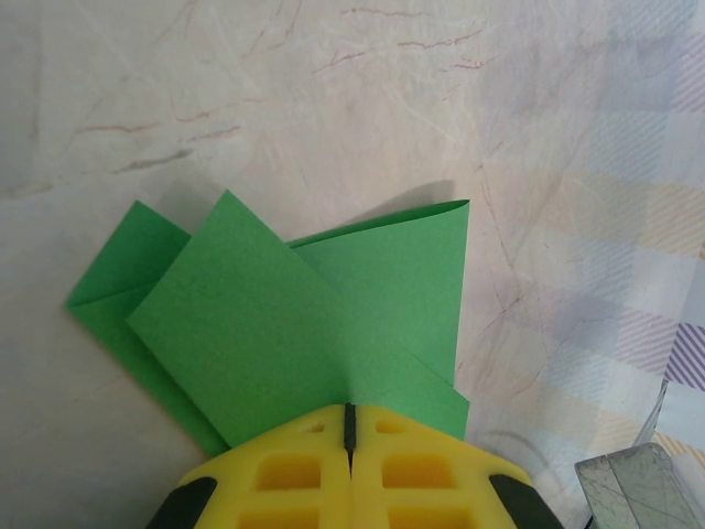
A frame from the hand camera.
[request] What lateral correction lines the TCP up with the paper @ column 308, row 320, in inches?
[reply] 0.3 inches to the left
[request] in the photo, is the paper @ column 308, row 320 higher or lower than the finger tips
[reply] higher
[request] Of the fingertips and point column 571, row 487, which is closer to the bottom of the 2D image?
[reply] point column 571, row 487
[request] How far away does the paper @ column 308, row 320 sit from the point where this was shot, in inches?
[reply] 3.0 inches
